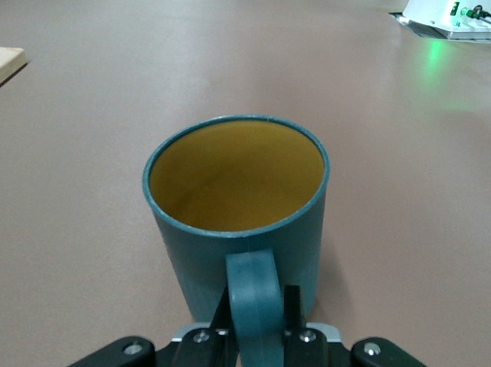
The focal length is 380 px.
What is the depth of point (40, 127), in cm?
35.9
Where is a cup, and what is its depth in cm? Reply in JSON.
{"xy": [234, 185], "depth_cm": 21.6}
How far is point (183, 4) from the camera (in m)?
0.78
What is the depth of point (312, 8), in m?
0.86
